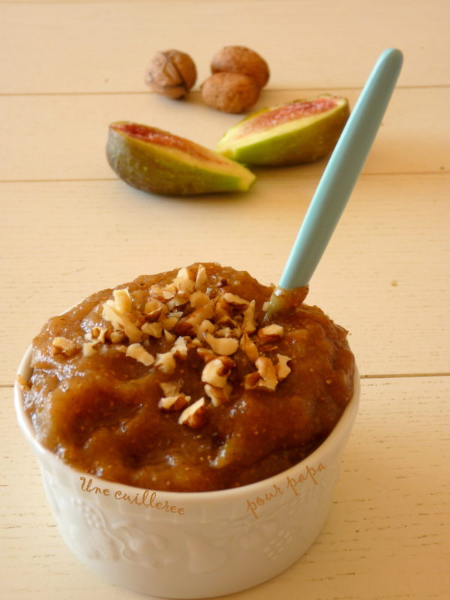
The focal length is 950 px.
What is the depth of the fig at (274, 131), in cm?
45.6
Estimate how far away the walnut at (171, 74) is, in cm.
52.9
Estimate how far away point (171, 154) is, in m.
0.418
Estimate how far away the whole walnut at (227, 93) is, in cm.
51.3
